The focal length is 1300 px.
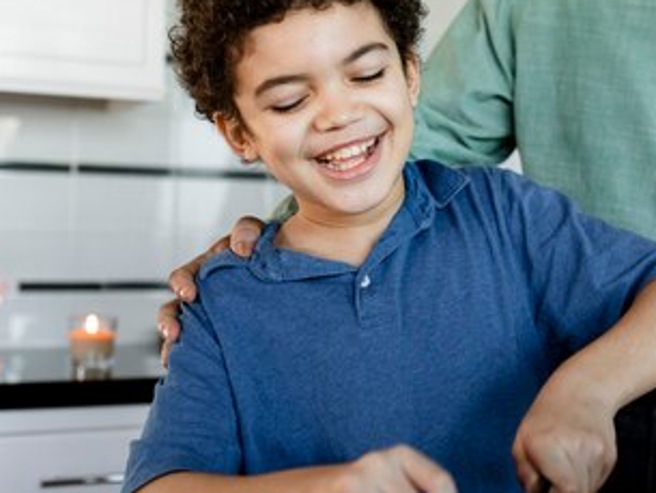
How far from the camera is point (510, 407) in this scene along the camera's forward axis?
3.61 ft

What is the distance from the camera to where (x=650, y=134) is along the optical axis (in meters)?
1.38

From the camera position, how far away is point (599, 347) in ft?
3.24

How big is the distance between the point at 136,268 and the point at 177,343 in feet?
5.24

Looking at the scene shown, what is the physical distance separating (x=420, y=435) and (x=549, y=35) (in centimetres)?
58

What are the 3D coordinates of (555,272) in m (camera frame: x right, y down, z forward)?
(0.20, 0.02, 1.13)

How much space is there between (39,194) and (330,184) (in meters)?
1.63

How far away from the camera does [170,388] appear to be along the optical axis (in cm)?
105

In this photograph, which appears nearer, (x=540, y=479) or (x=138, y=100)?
(x=540, y=479)

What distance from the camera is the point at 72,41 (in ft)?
7.82

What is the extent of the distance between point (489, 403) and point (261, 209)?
5.56 ft

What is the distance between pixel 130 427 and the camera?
7.20 ft

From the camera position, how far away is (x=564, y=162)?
4.73 feet

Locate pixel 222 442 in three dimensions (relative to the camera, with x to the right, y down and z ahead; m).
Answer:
(-0.08, 0.15, 1.03)

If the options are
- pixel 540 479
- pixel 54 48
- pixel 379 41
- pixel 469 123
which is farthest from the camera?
pixel 54 48

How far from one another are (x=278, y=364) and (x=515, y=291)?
22cm

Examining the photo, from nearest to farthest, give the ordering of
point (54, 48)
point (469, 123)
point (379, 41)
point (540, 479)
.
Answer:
point (540, 479)
point (379, 41)
point (469, 123)
point (54, 48)

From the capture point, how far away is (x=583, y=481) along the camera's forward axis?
0.83m

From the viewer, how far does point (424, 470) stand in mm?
801

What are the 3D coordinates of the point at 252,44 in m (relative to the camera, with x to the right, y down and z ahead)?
(-0.06, -0.16, 1.06)

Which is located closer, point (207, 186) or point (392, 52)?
point (392, 52)

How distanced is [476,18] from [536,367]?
1.70 feet

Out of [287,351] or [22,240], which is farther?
[22,240]
